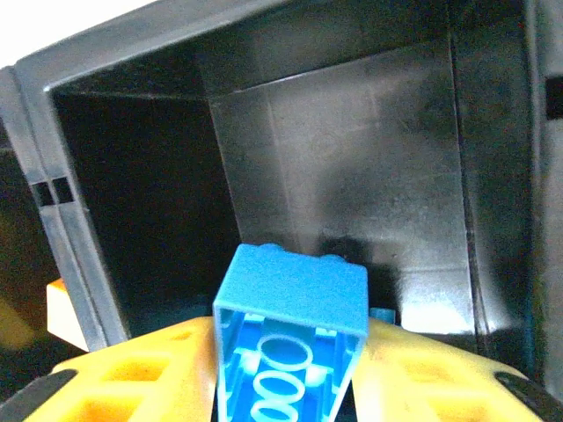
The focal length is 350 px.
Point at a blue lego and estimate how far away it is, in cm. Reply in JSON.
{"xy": [290, 311], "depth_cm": 7.5}
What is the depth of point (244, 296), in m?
0.077
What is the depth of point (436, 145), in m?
0.129
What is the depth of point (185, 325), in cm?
8.5
